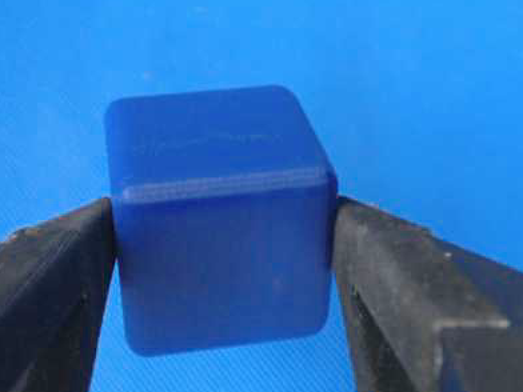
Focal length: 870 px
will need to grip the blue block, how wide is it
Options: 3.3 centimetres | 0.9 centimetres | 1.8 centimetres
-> 3.3 centimetres
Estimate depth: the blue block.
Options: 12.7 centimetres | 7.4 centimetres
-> 12.7 centimetres
